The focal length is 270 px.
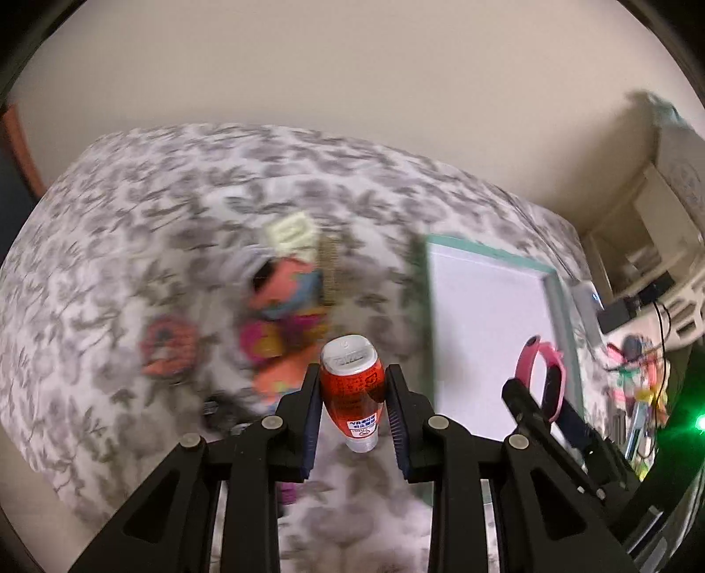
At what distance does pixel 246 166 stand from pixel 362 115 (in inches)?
8.63

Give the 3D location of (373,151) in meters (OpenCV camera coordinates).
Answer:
(0.037, -0.257, 0.406)

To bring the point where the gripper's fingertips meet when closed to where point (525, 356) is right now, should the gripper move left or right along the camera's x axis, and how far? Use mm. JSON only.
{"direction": "right", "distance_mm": 122}

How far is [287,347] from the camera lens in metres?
0.212

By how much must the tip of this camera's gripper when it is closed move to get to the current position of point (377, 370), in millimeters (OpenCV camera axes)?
(11, -9, -27)

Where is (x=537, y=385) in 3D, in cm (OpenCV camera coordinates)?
(23.1, 10.2, 26.8)

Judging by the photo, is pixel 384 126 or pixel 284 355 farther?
pixel 384 126

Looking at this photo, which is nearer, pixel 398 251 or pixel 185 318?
pixel 185 318

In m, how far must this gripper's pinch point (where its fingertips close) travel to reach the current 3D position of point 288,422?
0.056

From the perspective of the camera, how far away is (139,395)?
0.639 feet

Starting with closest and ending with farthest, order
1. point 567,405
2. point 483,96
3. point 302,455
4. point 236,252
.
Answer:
point 302,455 → point 567,405 → point 236,252 → point 483,96

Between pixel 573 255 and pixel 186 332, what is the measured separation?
64.3cm

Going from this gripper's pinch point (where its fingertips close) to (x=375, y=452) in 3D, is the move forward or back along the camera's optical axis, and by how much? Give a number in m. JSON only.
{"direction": "forward", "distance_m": 0.086}

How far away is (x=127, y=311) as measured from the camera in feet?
0.744

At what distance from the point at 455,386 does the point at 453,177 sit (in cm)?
35.3

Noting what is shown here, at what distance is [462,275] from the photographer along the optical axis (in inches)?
12.47

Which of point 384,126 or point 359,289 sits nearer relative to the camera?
point 359,289

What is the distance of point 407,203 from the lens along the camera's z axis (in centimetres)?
35.9

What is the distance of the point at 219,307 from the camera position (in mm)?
251

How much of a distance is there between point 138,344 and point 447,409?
325mm

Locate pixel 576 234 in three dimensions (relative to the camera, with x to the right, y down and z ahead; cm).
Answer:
(51.6, -15.8, 44.6)

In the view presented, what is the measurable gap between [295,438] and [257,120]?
54.2cm

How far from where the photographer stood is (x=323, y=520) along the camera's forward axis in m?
0.181

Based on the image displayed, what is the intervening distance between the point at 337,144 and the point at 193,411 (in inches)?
17.12

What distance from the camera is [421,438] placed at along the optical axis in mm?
72

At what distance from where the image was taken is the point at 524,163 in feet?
1.311

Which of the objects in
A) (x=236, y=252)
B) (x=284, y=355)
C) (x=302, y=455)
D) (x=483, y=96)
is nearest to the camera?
(x=302, y=455)
